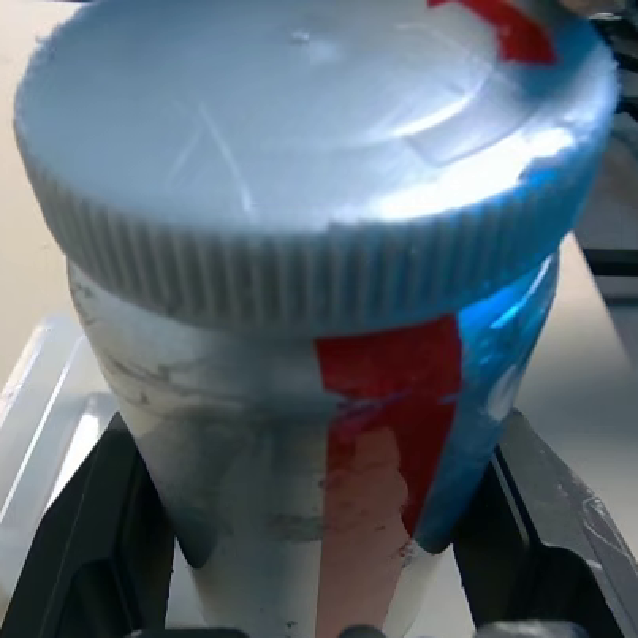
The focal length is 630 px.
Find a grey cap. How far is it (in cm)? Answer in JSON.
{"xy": [314, 167], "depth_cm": 5.0}
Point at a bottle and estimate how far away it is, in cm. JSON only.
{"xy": [311, 201], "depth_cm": 4.9}
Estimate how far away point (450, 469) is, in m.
0.078
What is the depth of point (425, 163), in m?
0.050
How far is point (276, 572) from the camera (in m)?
0.087
